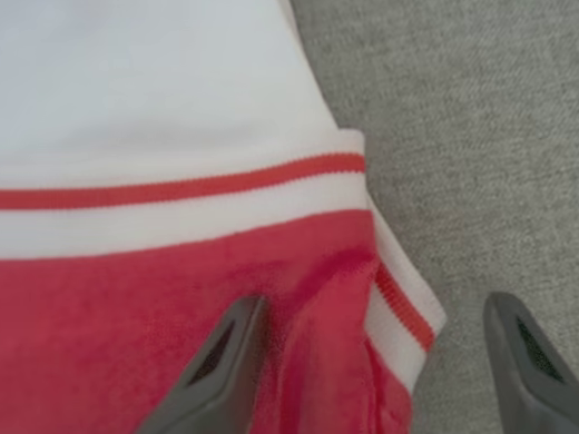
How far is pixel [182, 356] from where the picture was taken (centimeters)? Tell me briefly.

Roughly 11.1 cm.

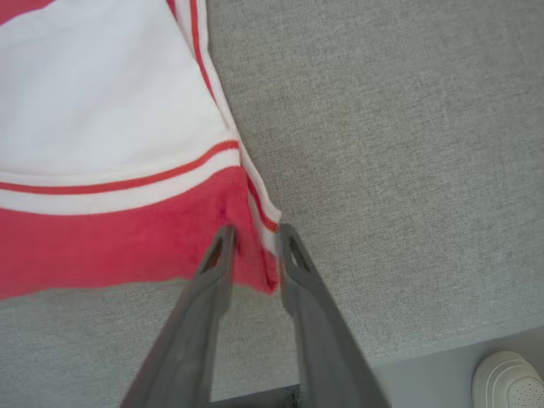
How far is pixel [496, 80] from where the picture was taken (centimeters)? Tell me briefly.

Roughly 13.2 cm.

